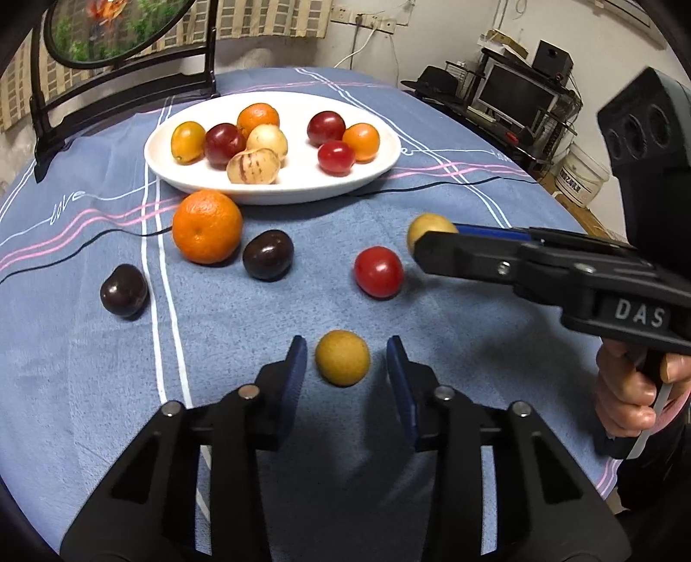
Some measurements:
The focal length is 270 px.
Which way should a wrist camera swing, right or left, to re-center its view from the monitor to the red tomato @ (378,270)?
left
Seen through the front of a slide of this image, which side holds the monitor, right or left?
right
Subtracting the camera distance of the red tomato @ (378,270) from that of the monitor, is the result positive or negative?
positive
If the true camera distance of the red tomato @ (378,270) were mistakenly recorded as the distance of the monitor, would the recorded value for the monitor be too high or too low?
too low
